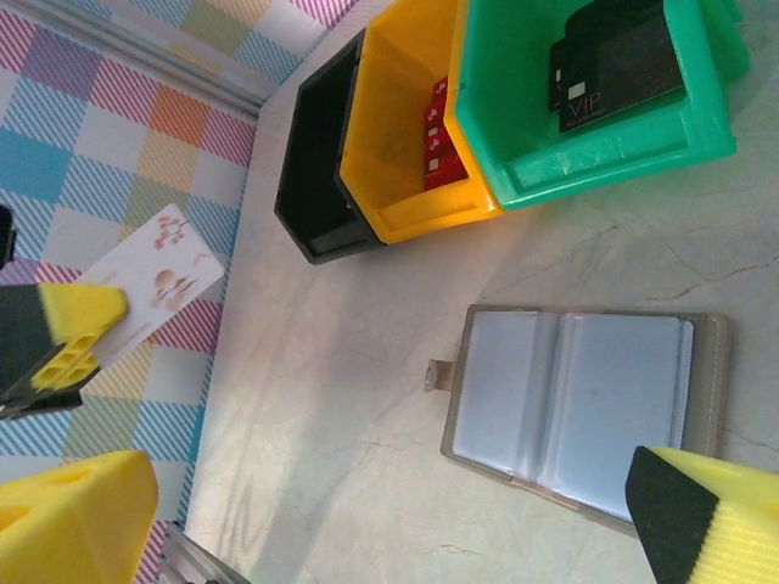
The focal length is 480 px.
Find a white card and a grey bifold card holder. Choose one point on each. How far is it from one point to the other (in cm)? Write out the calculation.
White card: pixel (163, 267), depth ≈ 26.4 cm
Grey bifold card holder: pixel (558, 392), depth ≈ 25.8 cm
Gap in the image plane ≈ 22.7 cm
Depth gap = 26.4 − 25.8 = 0.6 cm
Straight-line distance = √(gap in the image plane² + depth gap²) = √(22.7² + 0.6²) = 22.7 cm
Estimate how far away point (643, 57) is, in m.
0.265
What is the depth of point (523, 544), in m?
0.263
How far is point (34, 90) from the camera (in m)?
0.698
